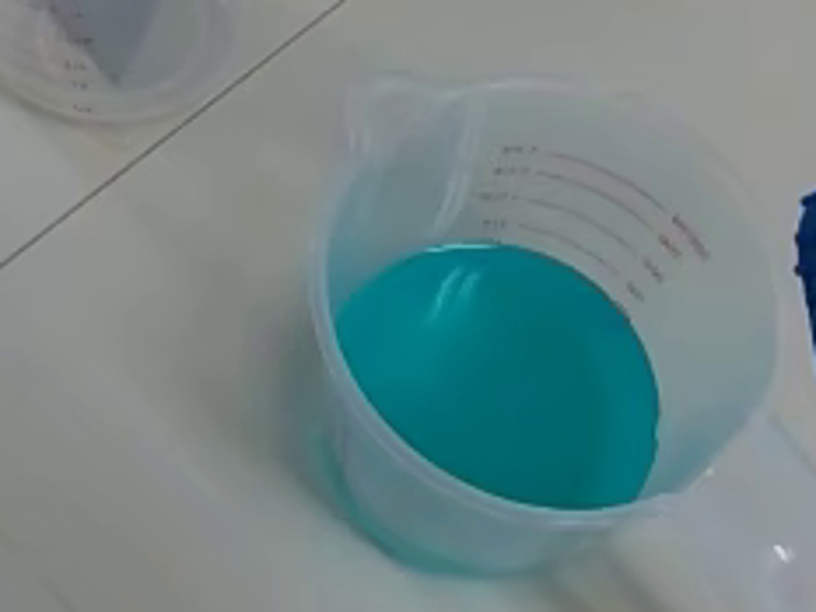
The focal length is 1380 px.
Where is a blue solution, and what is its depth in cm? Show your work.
Location: (502, 365)
Opposite edges: (358, 295), (656, 443)
Size in the image = √((656 - 358)² + (443 - 295)²) = 333 px
Physical size ≈ 7.7 cm
Depth = focal length × physical size / size in the image = 1380 × 7.7 / 333 = 31.9 cm
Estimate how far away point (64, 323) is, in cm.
34.0
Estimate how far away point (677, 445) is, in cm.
30.4
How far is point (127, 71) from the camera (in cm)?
34.9
